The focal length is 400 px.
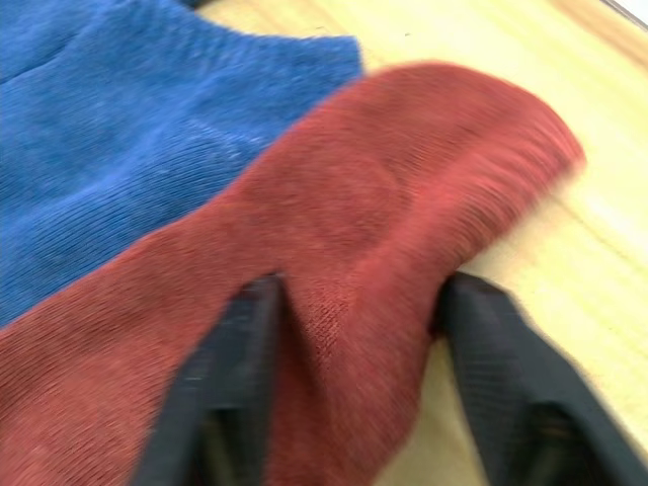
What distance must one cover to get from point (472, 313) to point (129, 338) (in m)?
0.08

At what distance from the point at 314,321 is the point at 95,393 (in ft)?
0.17

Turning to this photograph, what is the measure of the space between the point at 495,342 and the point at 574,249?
0.182ft

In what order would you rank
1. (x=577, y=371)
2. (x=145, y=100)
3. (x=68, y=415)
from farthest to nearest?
(x=145, y=100)
(x=68, y=415)
(x=577, y=371)

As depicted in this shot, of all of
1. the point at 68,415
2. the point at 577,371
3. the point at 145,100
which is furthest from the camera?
the point at 145,100

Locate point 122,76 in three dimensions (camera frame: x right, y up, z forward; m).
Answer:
(-0.065, 0.053, 0.126)

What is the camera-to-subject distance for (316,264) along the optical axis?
0.10 m

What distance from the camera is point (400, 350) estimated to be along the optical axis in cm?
8.2

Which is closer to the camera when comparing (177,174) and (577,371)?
(577,371)

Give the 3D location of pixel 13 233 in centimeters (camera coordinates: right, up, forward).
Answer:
(-8.2, 0.2, 10.3)

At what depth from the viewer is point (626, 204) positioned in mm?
109

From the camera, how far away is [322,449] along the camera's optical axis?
0.263 feet

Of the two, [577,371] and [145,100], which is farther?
[145,100]

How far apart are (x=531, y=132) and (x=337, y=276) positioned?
0.06m

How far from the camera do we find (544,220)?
0.10 m

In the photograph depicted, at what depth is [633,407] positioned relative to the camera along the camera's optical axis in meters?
0.09

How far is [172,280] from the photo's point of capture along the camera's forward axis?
0.310ft

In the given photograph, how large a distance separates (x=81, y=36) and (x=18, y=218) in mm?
64

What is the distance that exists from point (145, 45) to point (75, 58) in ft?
0.08

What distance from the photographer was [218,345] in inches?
2.79

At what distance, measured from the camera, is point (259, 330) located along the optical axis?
0.07m

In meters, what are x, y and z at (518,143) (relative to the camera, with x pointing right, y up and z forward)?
(0.050, 0.025, 0.100)

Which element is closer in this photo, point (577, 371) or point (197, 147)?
point (577, 371)
